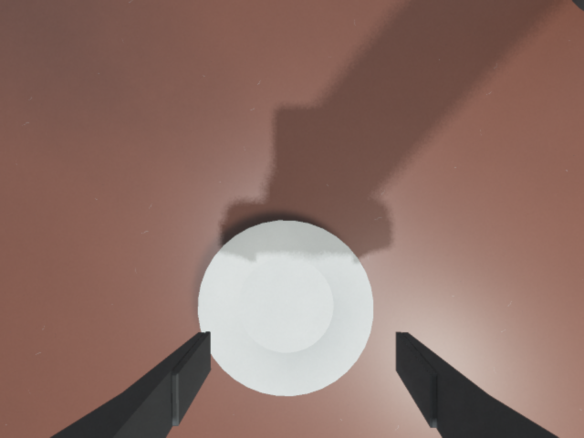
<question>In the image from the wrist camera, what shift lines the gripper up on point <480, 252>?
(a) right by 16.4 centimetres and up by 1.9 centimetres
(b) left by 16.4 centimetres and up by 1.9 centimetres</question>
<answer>a</answer>
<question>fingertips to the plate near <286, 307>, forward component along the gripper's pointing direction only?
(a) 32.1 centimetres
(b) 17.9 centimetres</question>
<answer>b</answer>
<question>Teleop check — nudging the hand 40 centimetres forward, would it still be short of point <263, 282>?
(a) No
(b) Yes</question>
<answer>a</answer>
